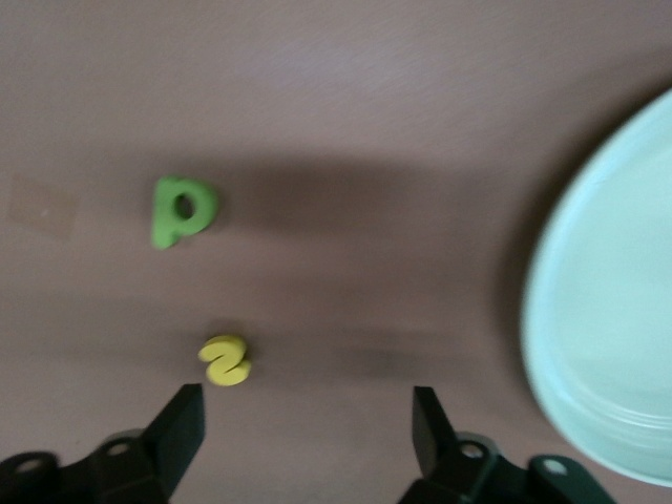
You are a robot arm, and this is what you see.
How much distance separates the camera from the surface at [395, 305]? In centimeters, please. Close to 19.7 centimeters.
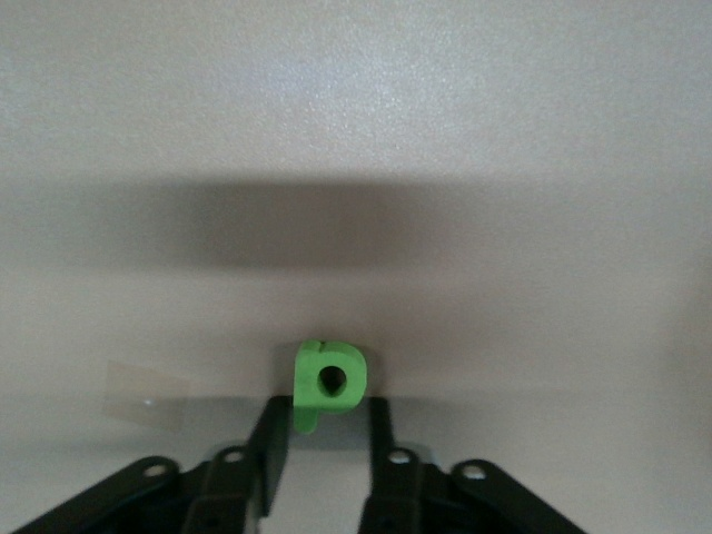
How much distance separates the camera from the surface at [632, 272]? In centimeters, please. Close to 14.4 centimeters.
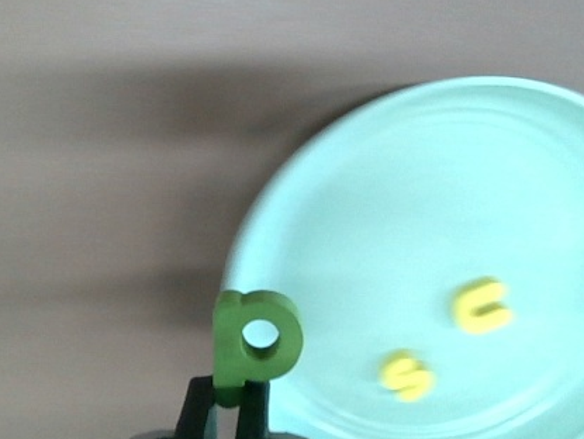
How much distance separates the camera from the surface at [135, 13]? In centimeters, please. Close to 20.8 centimeters.
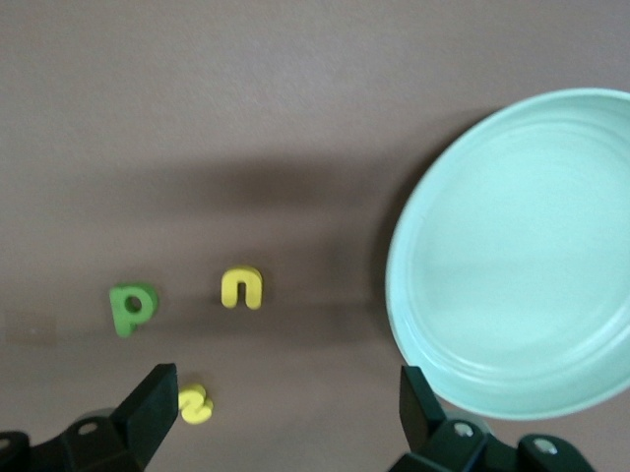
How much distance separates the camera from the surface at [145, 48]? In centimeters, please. Close to 19.7 centimeters.
